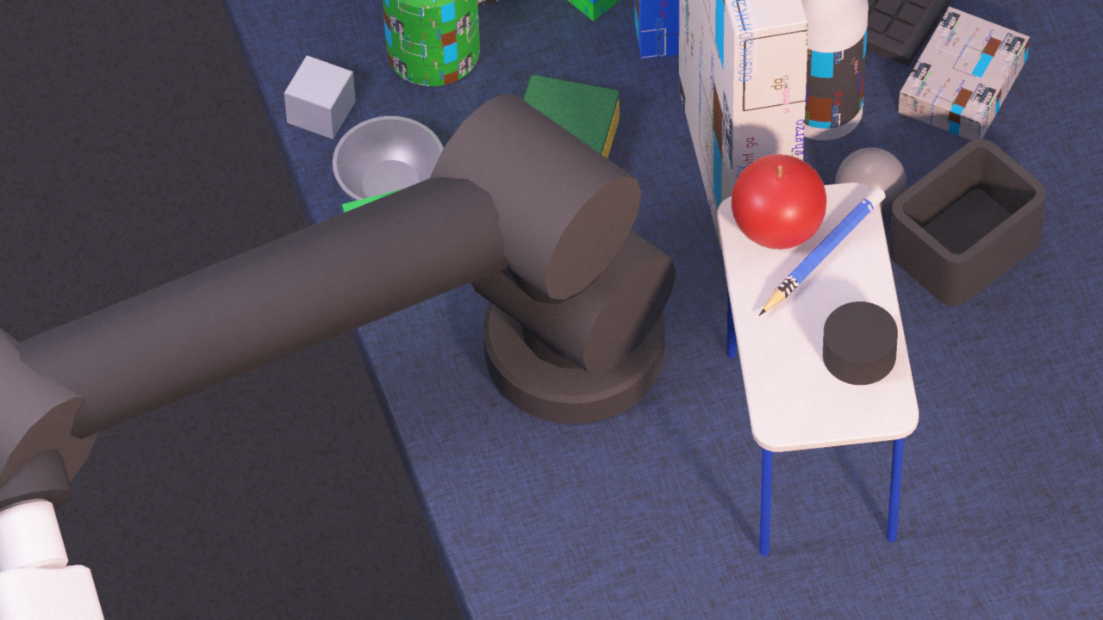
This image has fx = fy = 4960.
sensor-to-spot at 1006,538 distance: 11.7 ft
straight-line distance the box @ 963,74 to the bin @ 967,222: 0.4 ft
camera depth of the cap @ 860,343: 11.3 ft
